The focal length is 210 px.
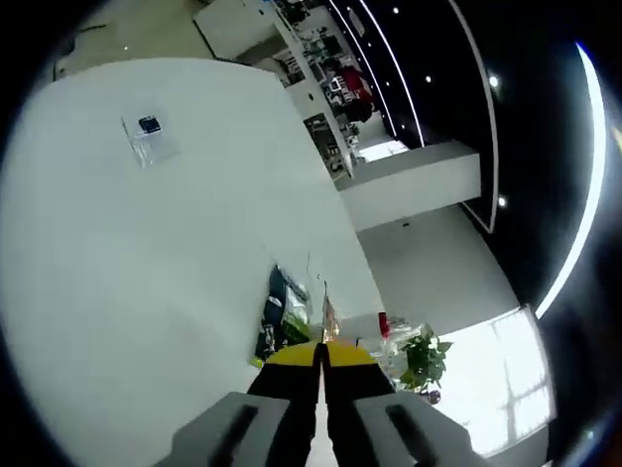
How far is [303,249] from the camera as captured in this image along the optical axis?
0.403 metres

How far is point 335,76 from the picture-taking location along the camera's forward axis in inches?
141.64

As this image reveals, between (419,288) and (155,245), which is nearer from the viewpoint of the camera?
(155,245)

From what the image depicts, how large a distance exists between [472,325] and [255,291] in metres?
2.691

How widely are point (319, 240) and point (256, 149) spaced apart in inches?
10.40

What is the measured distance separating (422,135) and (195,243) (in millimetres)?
5161

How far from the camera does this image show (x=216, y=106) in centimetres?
26.0

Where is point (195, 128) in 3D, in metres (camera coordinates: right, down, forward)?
(-0.145, -0.134, 0.211)

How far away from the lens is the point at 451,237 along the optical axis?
9.137 feet

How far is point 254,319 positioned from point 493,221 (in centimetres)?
337.8

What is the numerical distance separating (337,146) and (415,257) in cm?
197.0

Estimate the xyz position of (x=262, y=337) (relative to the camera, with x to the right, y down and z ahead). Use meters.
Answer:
(-0.056, 0.117, 0.212)

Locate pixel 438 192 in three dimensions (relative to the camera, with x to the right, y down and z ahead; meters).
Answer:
(1.700, -0.571, 2.397)

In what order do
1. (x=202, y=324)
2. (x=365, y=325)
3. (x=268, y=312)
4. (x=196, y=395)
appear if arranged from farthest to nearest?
(x=365, y=325) > (x=268, y=312) > (x=202, y=324) > (x=196, y=395)

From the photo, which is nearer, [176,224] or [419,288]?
[176,224]

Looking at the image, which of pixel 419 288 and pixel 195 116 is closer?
pixel 195 116

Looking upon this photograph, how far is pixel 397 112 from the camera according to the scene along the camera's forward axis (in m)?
4.996

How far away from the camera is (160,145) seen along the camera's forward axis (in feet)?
0.515

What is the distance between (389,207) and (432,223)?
1146 millimetres

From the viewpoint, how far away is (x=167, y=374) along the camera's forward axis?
0.101 meters

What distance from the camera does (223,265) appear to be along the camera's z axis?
0.206m

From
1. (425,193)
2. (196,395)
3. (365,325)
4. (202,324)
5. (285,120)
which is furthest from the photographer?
(425,193)

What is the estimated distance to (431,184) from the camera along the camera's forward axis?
2.358 m
